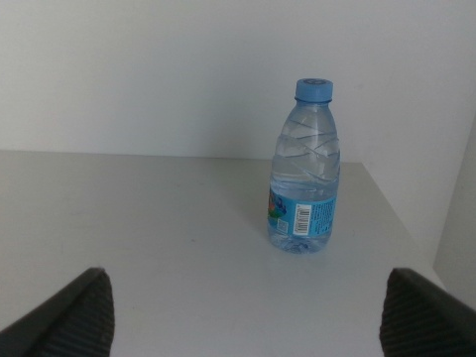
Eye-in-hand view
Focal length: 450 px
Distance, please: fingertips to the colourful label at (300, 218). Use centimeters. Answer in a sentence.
Measured from the fingertips, the colourful label at (300, 218) is 31.2 centimetres away.
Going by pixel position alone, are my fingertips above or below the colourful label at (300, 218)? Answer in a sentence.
In the frame, the fingertips are below the colourful label at (300, 218).
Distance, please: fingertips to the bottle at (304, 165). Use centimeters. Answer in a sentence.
Measured from the fingertips, the bottle at (304, 165) is 29.9 centimetres away.
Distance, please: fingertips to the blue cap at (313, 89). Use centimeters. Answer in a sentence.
Measured from the fingertips, the blue cap at (313, 89) is 29.4 centimetres away.
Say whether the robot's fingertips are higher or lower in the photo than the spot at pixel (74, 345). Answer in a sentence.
In the photo, the robot's fingertips appear higher than the spot at pixel (74, 345).
